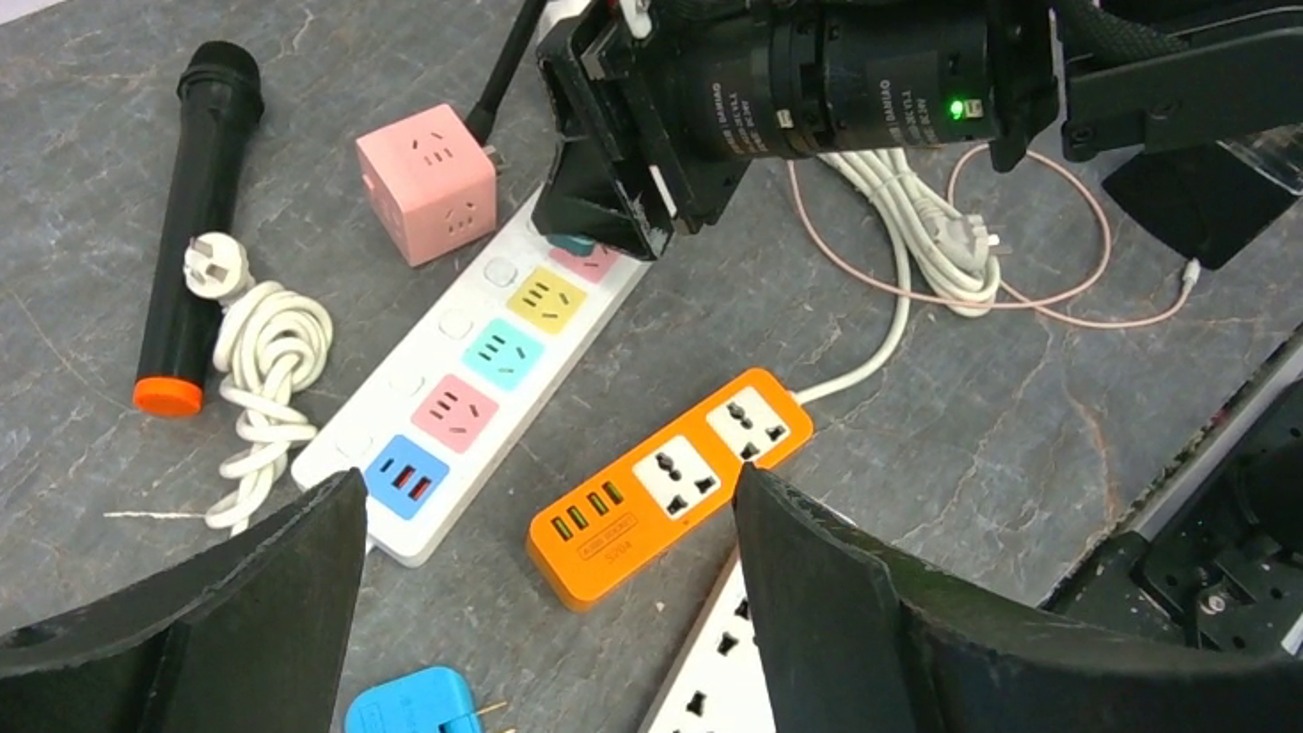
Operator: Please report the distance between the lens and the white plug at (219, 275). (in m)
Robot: 0.397 m
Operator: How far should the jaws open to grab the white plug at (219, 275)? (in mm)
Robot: 33 mm
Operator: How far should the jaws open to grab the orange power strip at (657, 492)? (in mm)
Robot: 48 mm
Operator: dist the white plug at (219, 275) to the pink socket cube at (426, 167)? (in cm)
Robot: 12.4 cm
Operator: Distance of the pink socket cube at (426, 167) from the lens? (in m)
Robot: 0.424 m
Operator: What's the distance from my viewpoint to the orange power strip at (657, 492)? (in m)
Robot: 0.383 m
